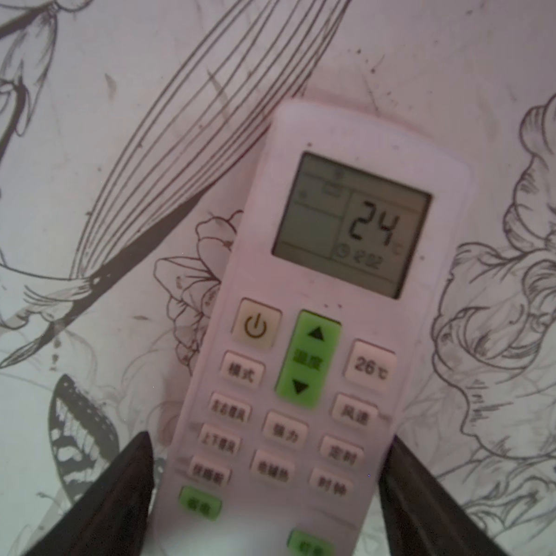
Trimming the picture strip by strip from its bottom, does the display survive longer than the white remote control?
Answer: yes
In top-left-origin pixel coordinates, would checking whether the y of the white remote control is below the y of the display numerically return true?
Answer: no
